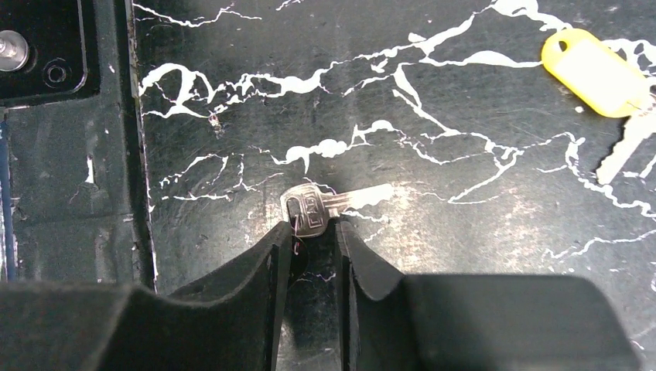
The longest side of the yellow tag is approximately 5 cm.
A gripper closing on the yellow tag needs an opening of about 2 cm.
